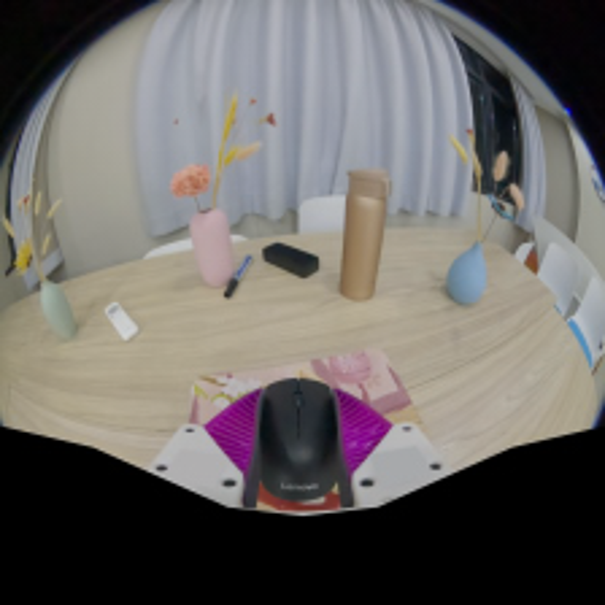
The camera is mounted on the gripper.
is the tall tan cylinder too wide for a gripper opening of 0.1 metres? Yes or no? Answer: No
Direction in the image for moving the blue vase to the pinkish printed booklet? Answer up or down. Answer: down
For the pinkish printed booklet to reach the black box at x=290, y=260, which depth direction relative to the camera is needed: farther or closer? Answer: farther
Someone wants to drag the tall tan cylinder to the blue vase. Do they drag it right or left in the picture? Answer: right
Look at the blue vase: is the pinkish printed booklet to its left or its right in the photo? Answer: left
